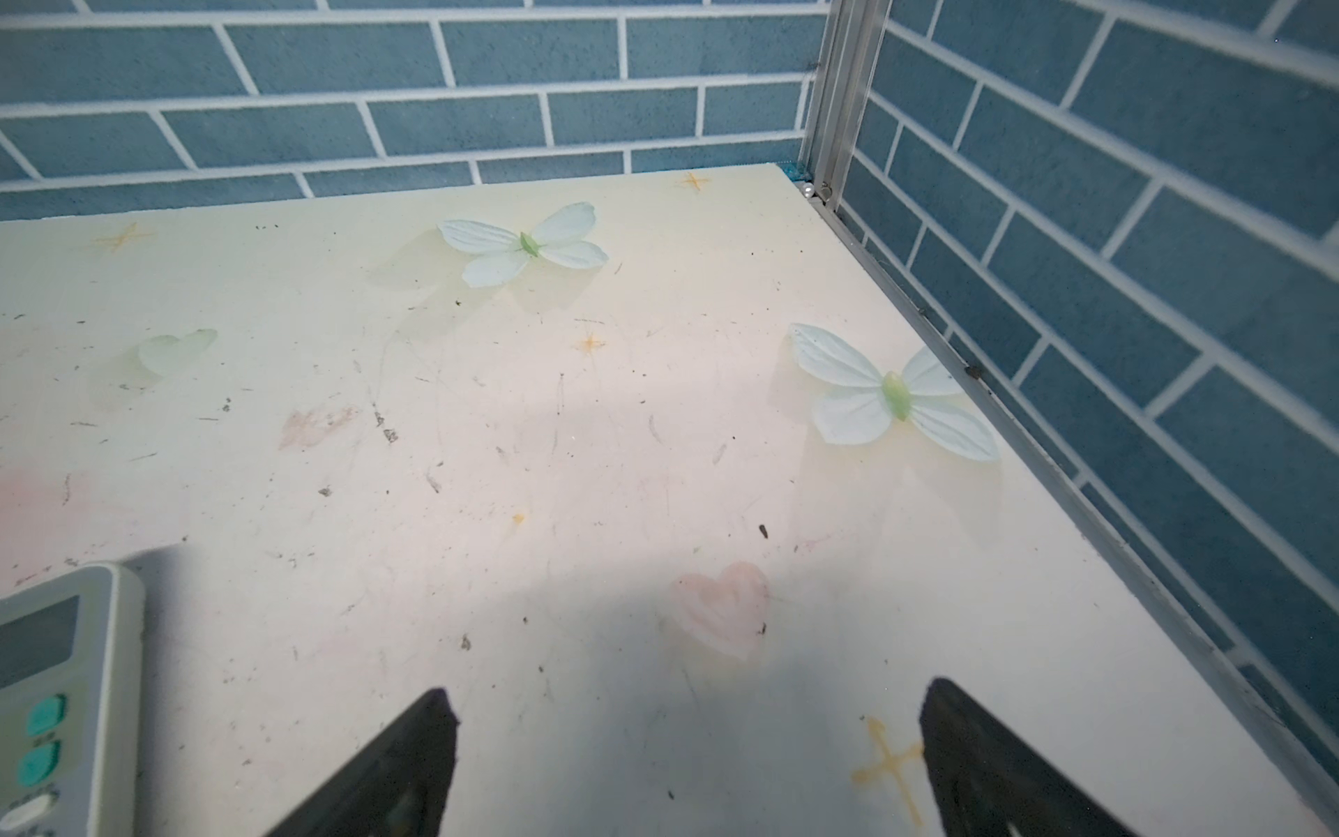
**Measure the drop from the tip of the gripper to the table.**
The tips are 6.3 cm up.

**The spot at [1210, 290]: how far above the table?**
It's 6.4 cm up.

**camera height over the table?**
The camera is at 16.7 cm.

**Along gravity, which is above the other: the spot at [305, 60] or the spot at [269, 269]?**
The spot at [305, 60] is higher.

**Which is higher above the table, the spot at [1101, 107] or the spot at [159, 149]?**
The spot at [1101, 107] is higher.

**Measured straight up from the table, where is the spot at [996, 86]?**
Its height is 8.7 cm.

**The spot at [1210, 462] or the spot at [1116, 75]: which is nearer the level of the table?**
It's the spot at [1210, 462].

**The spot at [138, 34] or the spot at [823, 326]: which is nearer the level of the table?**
It's the spot at [823, 326].

